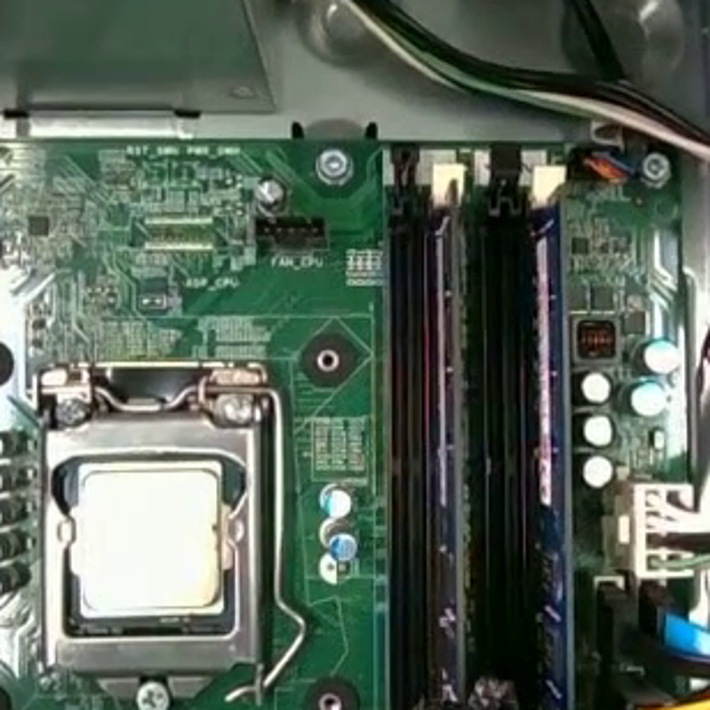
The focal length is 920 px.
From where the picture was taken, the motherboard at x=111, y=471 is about 19.5cm away.
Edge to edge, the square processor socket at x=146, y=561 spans 3.1cm.
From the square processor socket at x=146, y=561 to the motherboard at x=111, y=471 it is 2.1cm.
